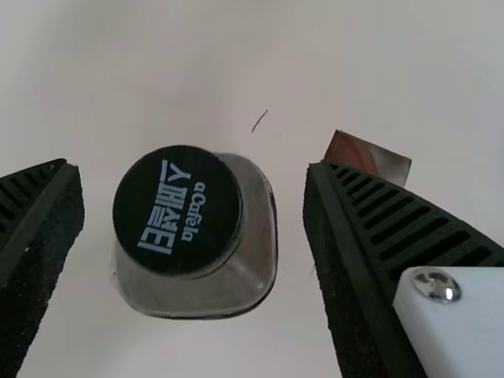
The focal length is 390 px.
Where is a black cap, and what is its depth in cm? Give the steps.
Pixel: (178, 197)
Edge pixels: (113, 210), (241, 210)
Span in the image = 241 - 113 = 128 px
True span ≈ 3.7 cm
Distance from the camera = focal length * true span / span in the image = 390 * 3.7 / 128 = 11.3 cm
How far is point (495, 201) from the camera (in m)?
0.271
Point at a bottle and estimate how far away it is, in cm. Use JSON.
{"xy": [195, 250], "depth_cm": 10.8}
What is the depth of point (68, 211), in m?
0.111
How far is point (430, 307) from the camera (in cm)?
6.2
